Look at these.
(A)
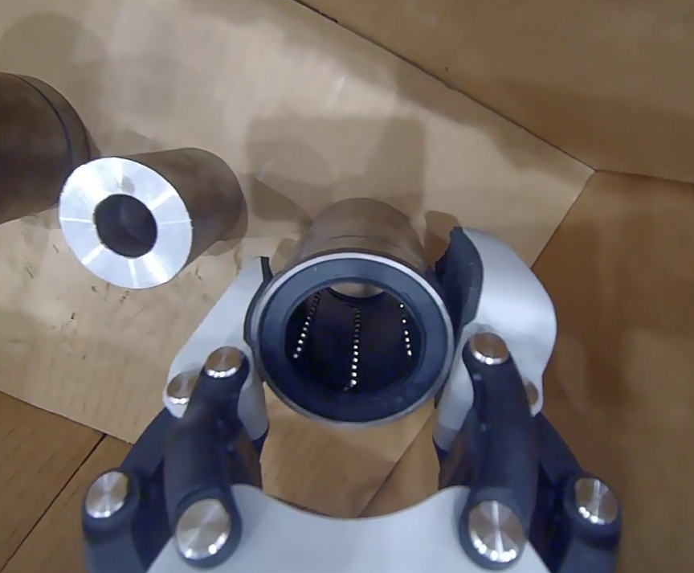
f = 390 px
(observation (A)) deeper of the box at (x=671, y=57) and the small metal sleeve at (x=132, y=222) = small metal sleeve
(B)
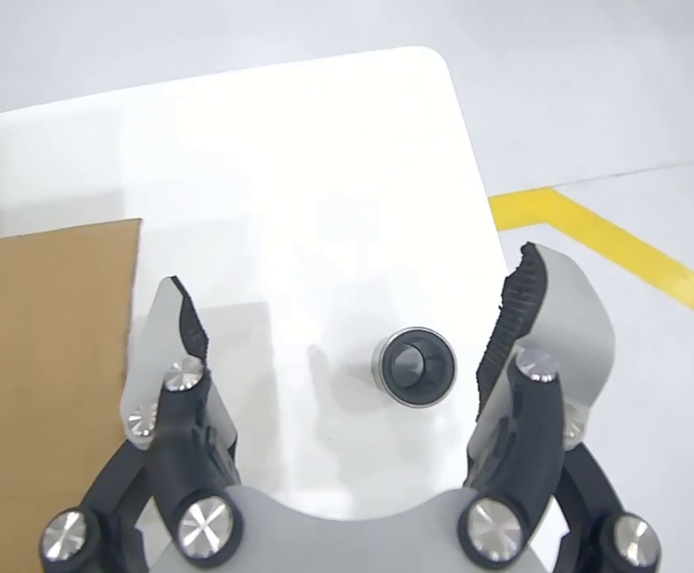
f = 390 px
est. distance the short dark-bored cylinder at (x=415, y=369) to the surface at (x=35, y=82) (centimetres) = 145.4
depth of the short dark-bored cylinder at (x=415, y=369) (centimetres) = 25.7
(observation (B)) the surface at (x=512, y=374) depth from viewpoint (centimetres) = 8.1
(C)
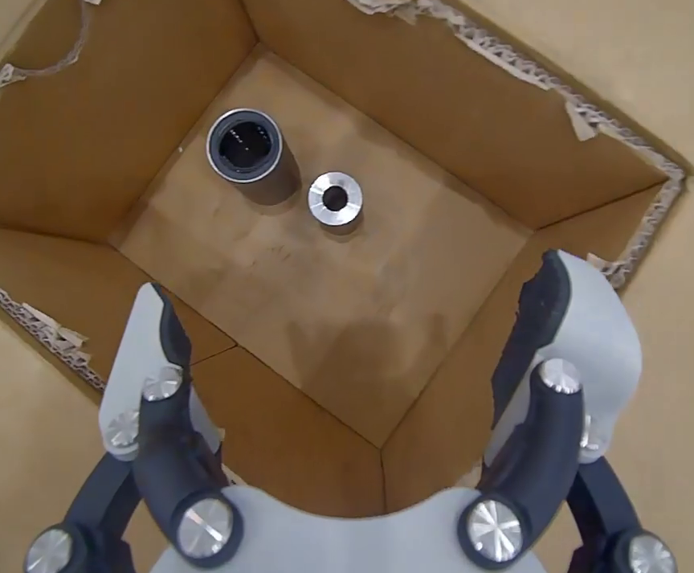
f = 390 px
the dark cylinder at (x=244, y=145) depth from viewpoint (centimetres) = 27.0
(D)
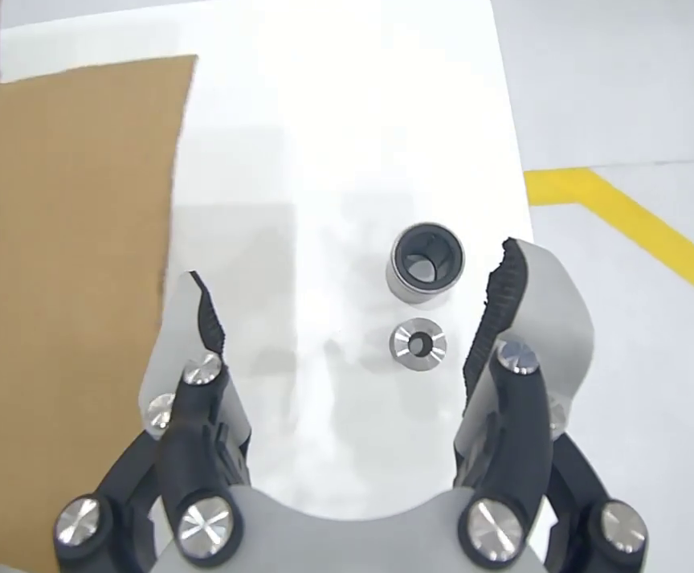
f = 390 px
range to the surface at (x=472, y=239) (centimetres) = 33.5
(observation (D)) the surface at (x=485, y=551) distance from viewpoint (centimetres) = 5.6
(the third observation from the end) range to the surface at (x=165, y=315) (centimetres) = 10.4
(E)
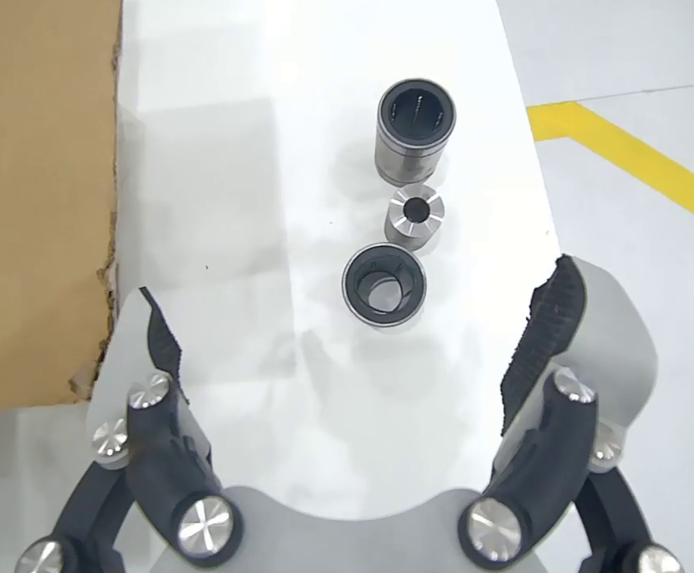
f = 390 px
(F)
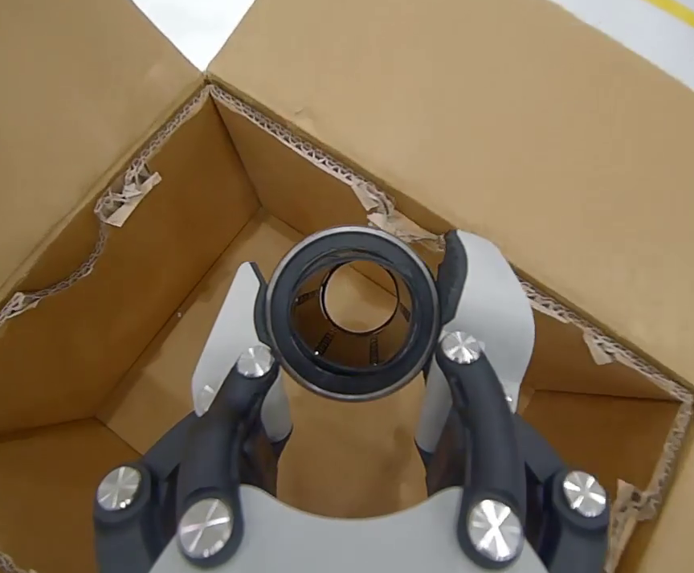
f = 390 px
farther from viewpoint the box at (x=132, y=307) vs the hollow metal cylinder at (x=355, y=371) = box
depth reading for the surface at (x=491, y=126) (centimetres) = 17.4
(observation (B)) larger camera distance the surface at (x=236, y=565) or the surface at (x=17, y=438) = surface at (x=17, y=438)
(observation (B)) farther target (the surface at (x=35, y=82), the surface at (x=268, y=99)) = surface at (x=35, y=82)
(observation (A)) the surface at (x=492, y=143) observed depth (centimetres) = 13.9
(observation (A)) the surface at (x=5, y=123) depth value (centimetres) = 11.1
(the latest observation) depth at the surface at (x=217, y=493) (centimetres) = 6.6
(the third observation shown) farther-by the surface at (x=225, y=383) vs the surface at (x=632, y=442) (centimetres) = 9.7
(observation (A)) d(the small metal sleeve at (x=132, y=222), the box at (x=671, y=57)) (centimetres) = 13.2
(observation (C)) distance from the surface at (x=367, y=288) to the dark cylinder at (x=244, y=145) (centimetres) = 14.1
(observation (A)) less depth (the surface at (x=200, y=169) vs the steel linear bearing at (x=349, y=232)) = steel linear bearing at (x=349, y=232)
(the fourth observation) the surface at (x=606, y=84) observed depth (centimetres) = 98.6
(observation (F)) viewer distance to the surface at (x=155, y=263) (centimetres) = 25.7
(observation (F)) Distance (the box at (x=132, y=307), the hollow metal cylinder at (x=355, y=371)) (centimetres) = 21.8
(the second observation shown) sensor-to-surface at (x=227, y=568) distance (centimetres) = 5.7
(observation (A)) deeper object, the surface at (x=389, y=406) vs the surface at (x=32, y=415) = surface at (x=32, y=415)
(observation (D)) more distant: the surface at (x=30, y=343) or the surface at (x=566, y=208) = surface at (x=566, y=208)
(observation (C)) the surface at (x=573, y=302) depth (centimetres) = 8.6
